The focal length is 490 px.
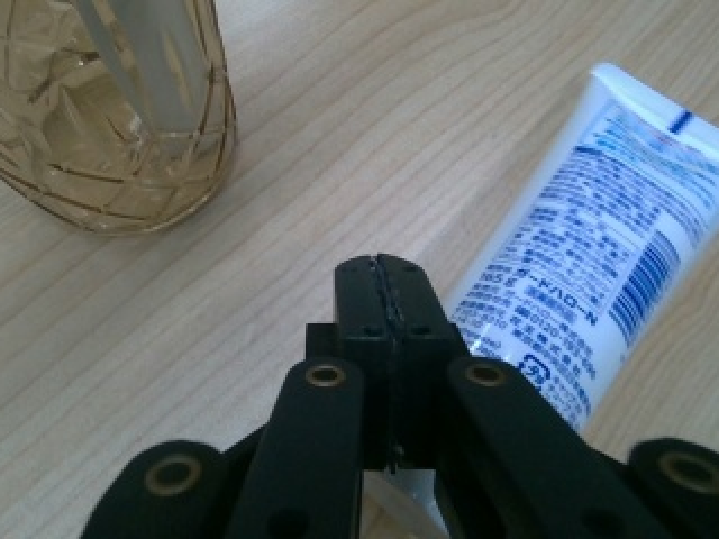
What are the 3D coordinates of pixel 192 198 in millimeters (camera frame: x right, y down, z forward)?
(-51, -22, 145)

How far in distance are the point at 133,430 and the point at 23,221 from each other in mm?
77

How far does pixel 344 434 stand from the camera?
0.198ft

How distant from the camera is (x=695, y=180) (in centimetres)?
14.2

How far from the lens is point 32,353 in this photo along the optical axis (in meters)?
0.131

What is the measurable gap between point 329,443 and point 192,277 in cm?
9.7

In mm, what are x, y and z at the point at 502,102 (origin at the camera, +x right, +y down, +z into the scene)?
(50, -59, 174)

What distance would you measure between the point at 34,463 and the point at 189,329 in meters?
0.052

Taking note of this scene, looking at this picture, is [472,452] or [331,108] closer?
[472,452]

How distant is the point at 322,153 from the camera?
0.162 m

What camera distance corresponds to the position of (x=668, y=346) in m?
0.143

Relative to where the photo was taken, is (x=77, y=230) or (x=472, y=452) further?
(x=77, y=230)

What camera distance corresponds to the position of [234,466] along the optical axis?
0.061 m

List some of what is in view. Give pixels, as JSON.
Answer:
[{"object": "tube", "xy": [601, 236]}]

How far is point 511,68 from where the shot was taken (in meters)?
0.180

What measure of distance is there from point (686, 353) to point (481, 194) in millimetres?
73

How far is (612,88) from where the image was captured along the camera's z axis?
164mm

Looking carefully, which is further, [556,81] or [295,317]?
[556,81]
